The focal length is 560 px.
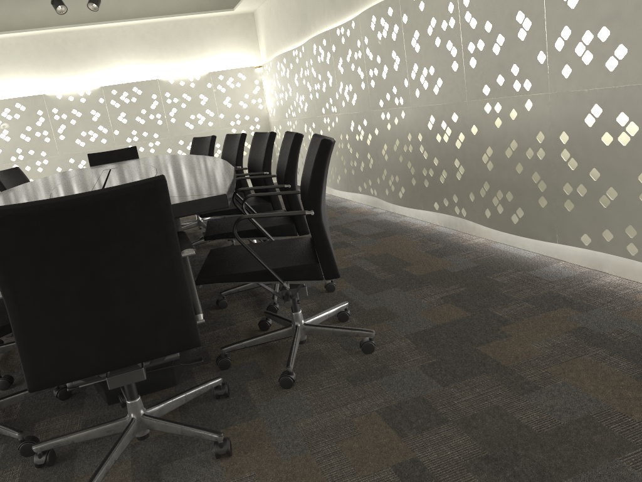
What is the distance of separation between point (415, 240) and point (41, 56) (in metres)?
4.85

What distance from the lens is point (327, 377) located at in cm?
182

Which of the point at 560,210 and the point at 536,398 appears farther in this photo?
the point at 560,210

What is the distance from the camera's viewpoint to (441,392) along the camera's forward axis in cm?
162

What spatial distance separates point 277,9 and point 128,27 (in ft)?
5.73

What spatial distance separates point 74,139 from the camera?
19.8ft

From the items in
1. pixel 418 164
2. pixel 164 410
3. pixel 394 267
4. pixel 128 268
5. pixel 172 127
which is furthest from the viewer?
pixel 172 127

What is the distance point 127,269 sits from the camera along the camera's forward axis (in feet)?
4.36

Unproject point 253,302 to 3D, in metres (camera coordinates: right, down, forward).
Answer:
(-0.32, 0.29, 2.66)

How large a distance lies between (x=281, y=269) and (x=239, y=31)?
5.50 m

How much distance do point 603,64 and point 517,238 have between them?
104 cm

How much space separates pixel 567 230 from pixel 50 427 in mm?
2118

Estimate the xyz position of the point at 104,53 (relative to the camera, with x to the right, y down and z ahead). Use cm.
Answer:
(-239, -207, 613)

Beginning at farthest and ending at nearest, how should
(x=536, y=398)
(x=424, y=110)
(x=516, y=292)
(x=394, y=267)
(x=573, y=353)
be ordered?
(x=424, y=110) > (x=394, y=267) > (x=516, y=292) > (x=573, y=353) > (x=536, y=398)

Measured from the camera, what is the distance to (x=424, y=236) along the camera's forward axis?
10.9 feet

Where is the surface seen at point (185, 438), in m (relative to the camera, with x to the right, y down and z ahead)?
(-0.39, 0.56, 1.59)

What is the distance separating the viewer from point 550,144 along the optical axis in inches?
93.2

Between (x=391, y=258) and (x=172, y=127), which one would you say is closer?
(x=391, y=258)

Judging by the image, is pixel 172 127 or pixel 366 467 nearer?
pixel 366 467

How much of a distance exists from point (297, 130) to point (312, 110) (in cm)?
66

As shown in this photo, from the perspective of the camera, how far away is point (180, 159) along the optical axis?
11.8 feet

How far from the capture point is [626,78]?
1.93 metres

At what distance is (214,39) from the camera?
6.49 m
